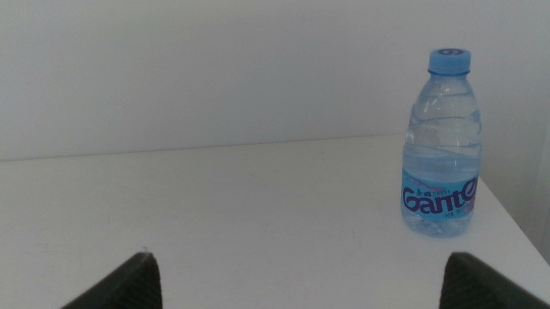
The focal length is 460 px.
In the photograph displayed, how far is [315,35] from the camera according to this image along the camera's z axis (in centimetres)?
56.1

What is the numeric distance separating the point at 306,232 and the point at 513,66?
0.357 meters

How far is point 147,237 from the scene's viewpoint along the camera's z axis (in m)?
0.445

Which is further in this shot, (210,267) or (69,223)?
(69,223)

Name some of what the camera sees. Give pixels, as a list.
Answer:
- water bottle [443,148]

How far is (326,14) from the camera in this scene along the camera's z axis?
0.551m

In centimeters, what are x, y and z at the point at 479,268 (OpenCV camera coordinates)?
(4.6, 2.6, 10.4)

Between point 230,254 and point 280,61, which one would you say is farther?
point 280,61

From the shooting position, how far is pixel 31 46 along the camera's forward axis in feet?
1.845

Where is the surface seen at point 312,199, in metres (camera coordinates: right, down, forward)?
(0.040, 0.048, 0.486)

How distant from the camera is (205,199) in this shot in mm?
504

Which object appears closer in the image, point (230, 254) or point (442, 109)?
point (442, 109)

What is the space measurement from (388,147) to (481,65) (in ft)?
0.497

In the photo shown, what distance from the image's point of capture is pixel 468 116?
0.376m

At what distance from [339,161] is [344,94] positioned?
0.304 feet

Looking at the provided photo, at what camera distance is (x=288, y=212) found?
0.467 metres

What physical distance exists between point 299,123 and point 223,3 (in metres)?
0.178

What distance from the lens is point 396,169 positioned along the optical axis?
532 mm
